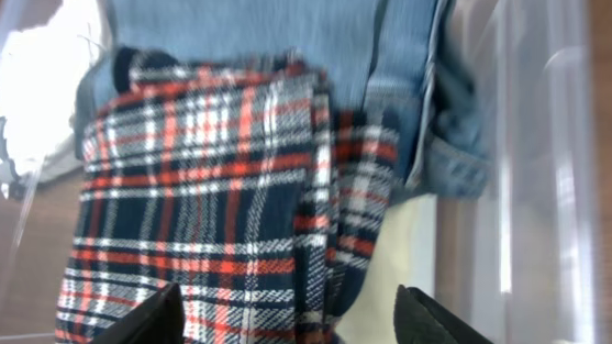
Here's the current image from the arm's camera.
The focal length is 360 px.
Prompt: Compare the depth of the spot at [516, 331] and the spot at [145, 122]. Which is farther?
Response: The spot at [516, 331].

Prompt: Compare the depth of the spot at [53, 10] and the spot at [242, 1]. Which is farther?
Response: The spot at [53, 10].

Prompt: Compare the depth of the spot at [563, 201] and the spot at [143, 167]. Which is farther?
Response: The spot at [563, 201].

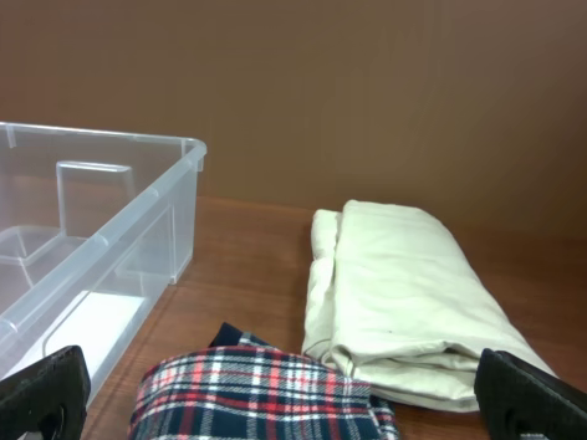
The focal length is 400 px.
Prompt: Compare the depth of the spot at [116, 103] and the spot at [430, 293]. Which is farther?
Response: The spot at [116, 103].

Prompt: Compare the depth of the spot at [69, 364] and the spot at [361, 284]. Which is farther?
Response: The spot at [361, 284].

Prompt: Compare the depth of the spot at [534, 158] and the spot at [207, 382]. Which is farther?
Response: The spot at [534, 158].

